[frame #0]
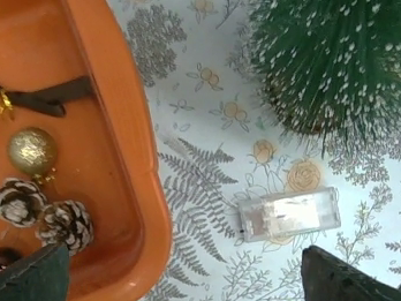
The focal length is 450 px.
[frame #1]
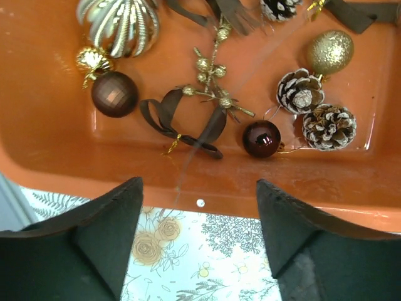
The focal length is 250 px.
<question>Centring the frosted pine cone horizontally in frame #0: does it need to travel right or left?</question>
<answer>right</answer>
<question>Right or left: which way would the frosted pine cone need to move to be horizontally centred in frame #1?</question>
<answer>left</answer>
